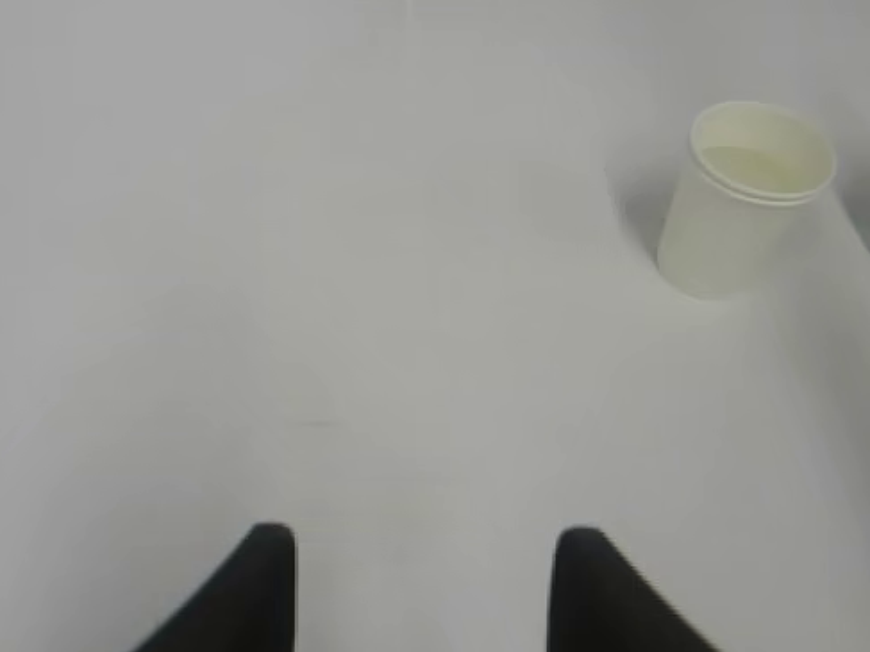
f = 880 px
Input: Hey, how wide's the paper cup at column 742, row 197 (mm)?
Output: Best guess: 60 millimetres.
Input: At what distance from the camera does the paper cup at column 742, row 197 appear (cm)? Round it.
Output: 41 centimetres or so.
